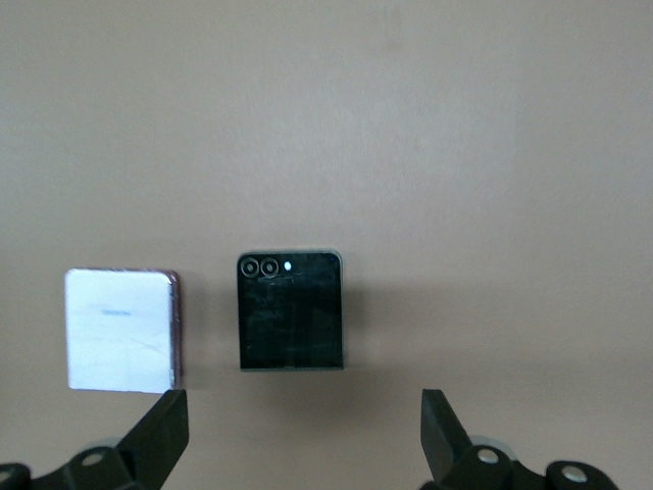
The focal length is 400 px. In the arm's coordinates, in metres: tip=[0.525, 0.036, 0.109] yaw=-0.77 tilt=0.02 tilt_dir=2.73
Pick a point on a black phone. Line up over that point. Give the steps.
Black phone: pixel (290, 310)
Where the gripper would land: (318, 326)
Error right in the image: about -0.018 m
Error up in the image: about 0.012 m
Image right, in the arm's axes = (cos(yaw), sin(yaw)) = (cos(-0.77), sin(-0.77)) = (0.718, -0.696)
Image up, in the arm's axes = (-sin(yaw), cos(yaw)) = (0.696, 0.718)
Move = error right * image right + error up * image up = -0.018 * (0.718, -0.696) + 0.012 * (0.696, 0.718) = (-0.005, 0.021) m
Target = tip + move = (0.525, 0.036) + (-0.005, 0.021) = (0.520, 0.057) m
Length of the move = sqrt((-0.005)^2 + 0.021^2) = 0.022 m
Lined up before moving (within 0.02 m)? 0.022 >= 0.02, so no
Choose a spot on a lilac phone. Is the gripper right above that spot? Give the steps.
Lilac phone: pixel (117, 330)
Where the gripper would land: (318, 326)
Error right in the image: about -0.136 m
Error up in the image: about 0.000 m
Image right, in the arm's axes = (cos(yaw), sin(yaw)) = (cos(-0.77), sin(-0.77)) = (0.718, -0.696)
Image up, in the arm's axes = (-sin(yaw), cos(yaw)) = (0.696, 0.718)
Move = error right * image right + error up * image up = -0.136 * (0.718, -0.696) + 0.000 * (0.696, 0.718) = (-0.098, 0.095) m
Target = tip + move = (0.525, 0.036) + (-0.098, 0.095) = (0.427, 0.131) m
Length of the move = sqrt((-0.098)^2 + 0.095^2) = 0.136 m
Lined up (within 0.02 m)? 0.136 >= 0.02, so no
